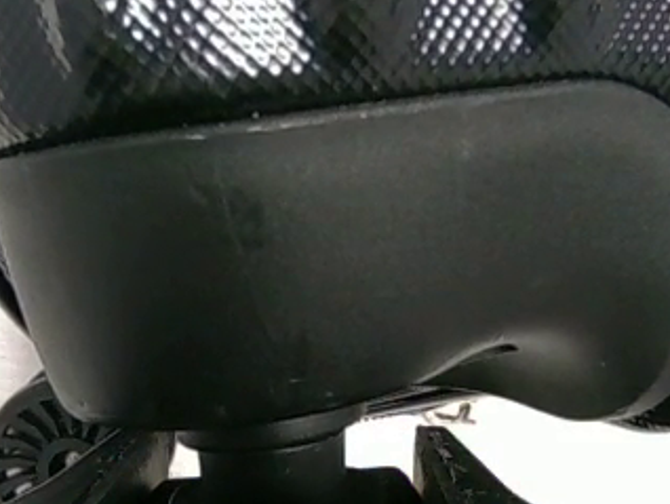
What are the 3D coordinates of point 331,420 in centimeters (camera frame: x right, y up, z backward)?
(0.0, -2.0, -9.8)

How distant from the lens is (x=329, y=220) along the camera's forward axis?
84 millimetres

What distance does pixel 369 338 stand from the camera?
0.289 ft

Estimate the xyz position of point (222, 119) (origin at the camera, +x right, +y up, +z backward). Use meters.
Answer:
(-0.011, 0.012, -0.081)

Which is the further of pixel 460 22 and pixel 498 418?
pixel 498 418

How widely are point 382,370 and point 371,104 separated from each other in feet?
0.091

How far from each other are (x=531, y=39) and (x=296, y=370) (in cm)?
4.1

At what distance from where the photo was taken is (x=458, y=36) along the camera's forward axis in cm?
8.4

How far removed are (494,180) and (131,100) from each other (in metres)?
0.038

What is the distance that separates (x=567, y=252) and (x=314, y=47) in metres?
0.037

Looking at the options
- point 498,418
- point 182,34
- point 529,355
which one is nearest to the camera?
point 182,34

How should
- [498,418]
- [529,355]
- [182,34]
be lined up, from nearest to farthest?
[182,34]
[529,355]
[498,418]

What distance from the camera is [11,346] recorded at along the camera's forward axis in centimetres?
25.8

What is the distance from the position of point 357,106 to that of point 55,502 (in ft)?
0.199

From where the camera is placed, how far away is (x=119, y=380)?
0.087m

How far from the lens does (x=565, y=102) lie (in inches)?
3.52

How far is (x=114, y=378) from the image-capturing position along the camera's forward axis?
87 millimetres

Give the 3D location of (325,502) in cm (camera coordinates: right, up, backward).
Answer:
(-0.1, -3.1, -10.0)

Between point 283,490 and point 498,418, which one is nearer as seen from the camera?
point 283,490

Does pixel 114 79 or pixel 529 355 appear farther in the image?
pixel 529 355

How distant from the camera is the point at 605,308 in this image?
3.88 inches

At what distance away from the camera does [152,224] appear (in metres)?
0.082
